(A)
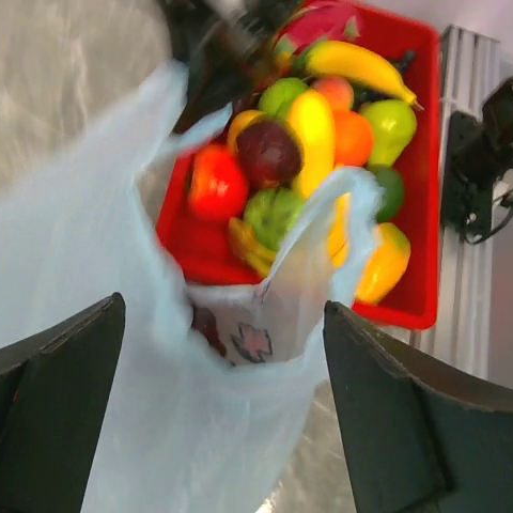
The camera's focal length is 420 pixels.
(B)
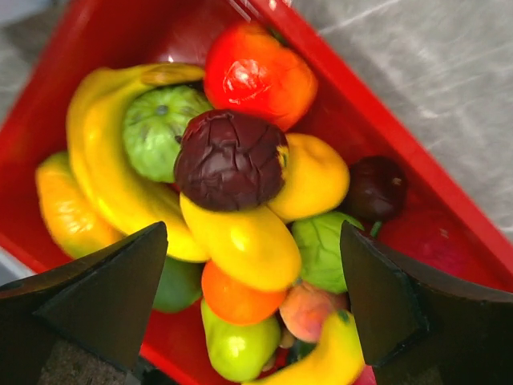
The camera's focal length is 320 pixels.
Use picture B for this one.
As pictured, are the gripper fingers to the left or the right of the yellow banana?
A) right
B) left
A) right

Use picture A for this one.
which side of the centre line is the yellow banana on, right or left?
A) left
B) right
B) right

